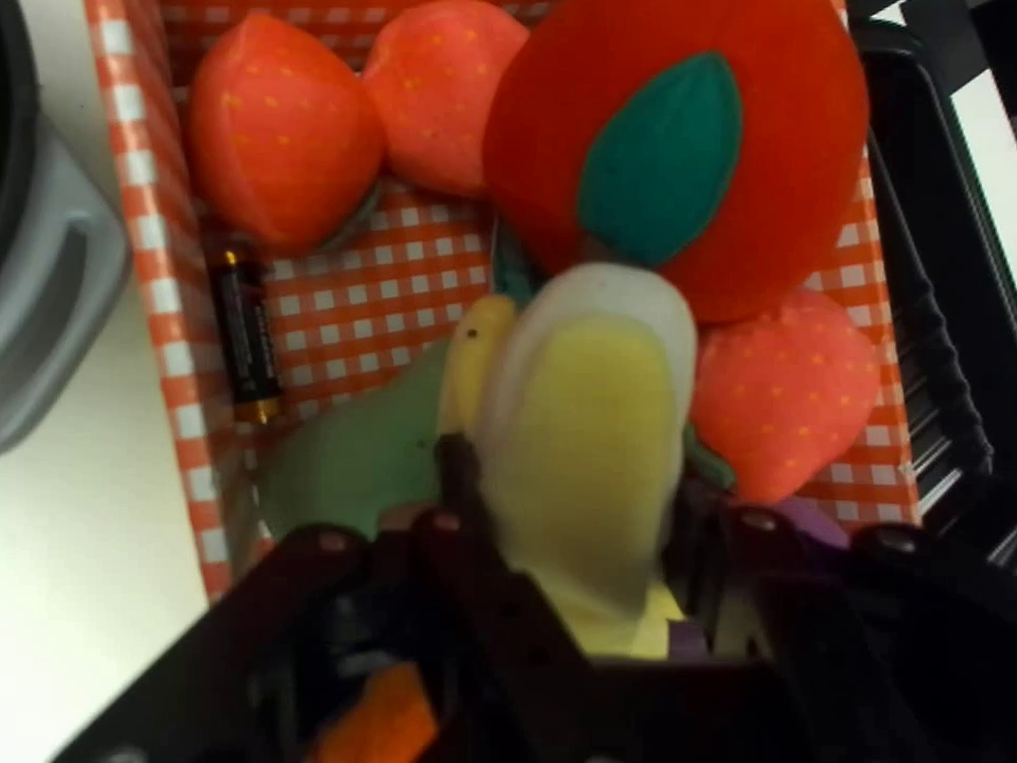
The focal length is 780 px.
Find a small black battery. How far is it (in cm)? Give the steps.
Location: (247, 339)
Opposite edges: (230, 240), (261, 425)
Size in the image = sqrt((261 - 230)**2 + (425 - 240)**2) = 188 px
True size ~ 4.9 cm
Distance = focal length * true size / size in the image = 780 * 4.9 / 188 = 20.3 cm
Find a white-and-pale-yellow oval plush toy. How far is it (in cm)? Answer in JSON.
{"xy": [591, 435], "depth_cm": 14.0}
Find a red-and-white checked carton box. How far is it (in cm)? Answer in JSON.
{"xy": [161, 244], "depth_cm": 13.5}
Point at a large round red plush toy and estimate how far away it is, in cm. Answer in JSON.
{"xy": [777, 180], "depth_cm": 15.0}
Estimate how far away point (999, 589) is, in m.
0.107
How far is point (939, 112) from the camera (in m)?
0.316
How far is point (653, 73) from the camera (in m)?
0.147
